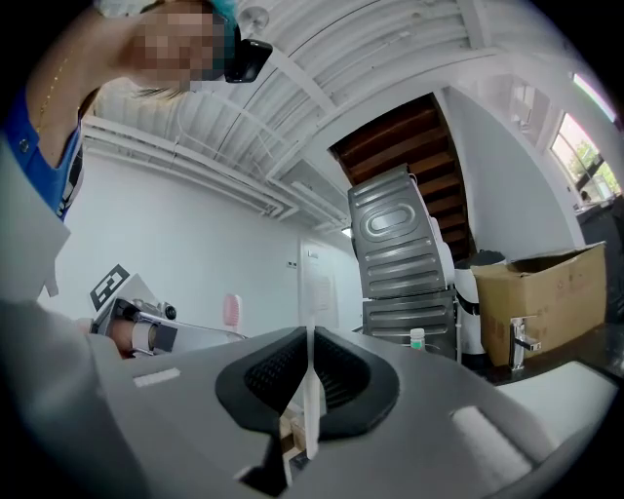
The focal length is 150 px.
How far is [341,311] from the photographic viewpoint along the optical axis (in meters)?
3.28

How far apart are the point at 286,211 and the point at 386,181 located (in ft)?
5.80

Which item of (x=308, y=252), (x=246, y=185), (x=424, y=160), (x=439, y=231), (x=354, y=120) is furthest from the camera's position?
(x=308, y=252)

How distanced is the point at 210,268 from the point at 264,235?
980 mm

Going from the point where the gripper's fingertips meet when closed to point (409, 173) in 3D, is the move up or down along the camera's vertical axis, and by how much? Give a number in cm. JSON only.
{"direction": "up", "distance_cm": 59.8}

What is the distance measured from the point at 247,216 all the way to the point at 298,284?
1.42m

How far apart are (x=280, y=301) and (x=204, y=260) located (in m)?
1.25

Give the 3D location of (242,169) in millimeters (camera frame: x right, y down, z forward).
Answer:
(-982, -1221, 1847)

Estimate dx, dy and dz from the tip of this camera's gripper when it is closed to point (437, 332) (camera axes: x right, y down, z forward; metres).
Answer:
(0.640, 0.342, 0.447)

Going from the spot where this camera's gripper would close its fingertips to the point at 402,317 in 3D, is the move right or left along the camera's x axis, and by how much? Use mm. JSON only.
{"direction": "right", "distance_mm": 505}

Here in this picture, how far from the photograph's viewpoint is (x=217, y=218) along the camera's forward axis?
1823 millimetres

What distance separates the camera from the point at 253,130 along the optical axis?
1.35 metres

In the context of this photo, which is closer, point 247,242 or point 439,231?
point 439,231

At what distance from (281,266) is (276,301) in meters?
0.57

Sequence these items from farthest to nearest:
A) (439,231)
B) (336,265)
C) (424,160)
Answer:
(336,265) > (424,160) > (439,231)

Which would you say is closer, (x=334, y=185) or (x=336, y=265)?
(x=334, y=185)

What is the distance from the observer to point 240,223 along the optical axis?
2.06m

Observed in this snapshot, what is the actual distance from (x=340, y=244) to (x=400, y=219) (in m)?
3.06

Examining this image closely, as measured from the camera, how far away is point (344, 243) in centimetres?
400.9

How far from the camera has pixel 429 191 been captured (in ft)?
4.67

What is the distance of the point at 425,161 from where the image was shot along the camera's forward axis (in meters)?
1.28

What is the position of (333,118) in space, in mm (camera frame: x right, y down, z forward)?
(218, -1275, 1096)

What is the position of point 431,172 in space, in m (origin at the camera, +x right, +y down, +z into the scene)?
(1.398, -0.952, 1.305)

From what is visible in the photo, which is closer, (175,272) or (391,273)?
(391,273)

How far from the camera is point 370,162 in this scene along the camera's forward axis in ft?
5.02

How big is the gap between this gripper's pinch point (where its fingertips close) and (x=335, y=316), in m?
3.31

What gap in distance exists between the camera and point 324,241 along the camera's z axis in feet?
11.13
